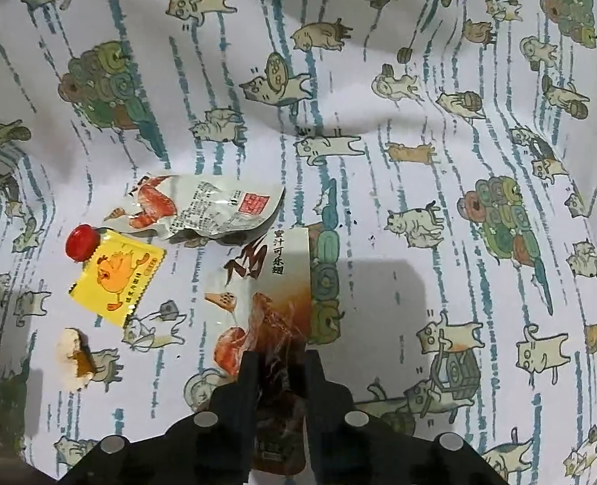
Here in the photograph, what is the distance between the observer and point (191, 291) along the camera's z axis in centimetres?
17.9

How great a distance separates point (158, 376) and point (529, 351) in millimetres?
227

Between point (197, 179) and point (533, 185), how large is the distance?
0.269 metres

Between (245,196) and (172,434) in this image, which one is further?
(245,196)

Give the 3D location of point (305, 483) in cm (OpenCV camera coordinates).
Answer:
(0.5, 12.1, 12.2)

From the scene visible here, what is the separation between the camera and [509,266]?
0.173m

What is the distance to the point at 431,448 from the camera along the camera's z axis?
0.061m

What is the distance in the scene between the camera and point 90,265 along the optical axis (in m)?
0.188

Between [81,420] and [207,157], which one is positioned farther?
[207,157]

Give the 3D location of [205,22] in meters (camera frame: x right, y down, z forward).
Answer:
(-0.049, -0.126, 0.137)

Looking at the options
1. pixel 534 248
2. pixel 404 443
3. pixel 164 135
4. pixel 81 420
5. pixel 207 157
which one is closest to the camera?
pixel 404 443

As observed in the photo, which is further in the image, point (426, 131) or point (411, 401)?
point (426, 131)

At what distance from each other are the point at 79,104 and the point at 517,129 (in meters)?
0.356

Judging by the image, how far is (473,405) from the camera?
134 millimetres

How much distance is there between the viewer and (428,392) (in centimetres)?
14.1

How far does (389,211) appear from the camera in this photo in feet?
0.650

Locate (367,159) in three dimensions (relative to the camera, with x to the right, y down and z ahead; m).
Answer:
(0.051, -0.062, 0.220)

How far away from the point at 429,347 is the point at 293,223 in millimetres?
112

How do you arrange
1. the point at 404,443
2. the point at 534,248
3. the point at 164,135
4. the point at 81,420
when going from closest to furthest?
the point at 404,443 < the point at 81,420 < the point at 534,248 < the point at 164,135

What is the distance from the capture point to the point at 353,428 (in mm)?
69

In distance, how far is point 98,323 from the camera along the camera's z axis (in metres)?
0.171

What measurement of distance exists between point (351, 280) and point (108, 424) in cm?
17.4

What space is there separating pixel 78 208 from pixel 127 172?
5.8cm
